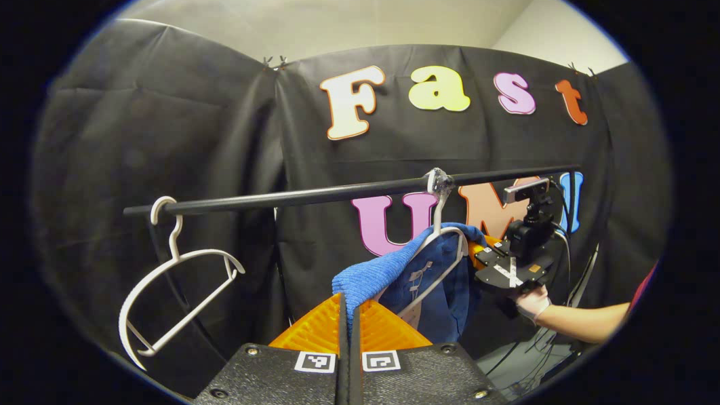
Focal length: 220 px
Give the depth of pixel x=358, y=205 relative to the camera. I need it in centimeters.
~77.8 cm
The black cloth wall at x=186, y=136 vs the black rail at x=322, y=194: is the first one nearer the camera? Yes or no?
No
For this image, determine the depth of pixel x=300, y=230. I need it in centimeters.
~83.3 cm
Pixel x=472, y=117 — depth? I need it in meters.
~0.622 m
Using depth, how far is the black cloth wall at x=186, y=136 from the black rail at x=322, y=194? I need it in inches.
~20.0 in
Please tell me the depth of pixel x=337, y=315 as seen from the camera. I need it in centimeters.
~10.8 cm
